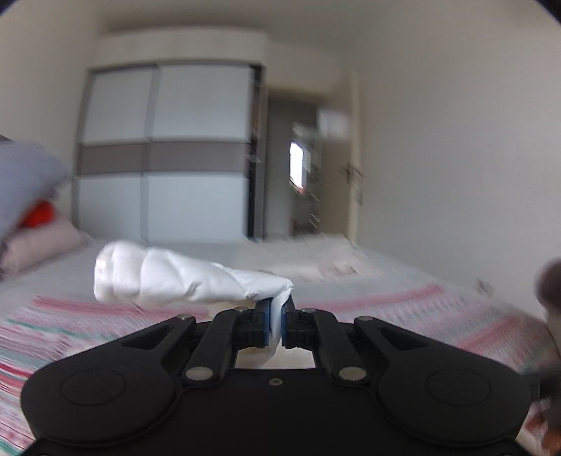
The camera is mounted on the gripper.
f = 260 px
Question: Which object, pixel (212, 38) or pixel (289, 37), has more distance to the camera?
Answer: pixel (289, 37)

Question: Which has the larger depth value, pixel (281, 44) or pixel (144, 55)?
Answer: pixel (281, 44)

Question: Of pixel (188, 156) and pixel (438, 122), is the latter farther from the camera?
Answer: no

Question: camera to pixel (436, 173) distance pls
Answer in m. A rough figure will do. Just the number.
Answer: 1.3

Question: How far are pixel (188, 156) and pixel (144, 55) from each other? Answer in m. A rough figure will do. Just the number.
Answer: 1.1

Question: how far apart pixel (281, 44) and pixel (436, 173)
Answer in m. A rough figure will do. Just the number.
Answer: 2.3

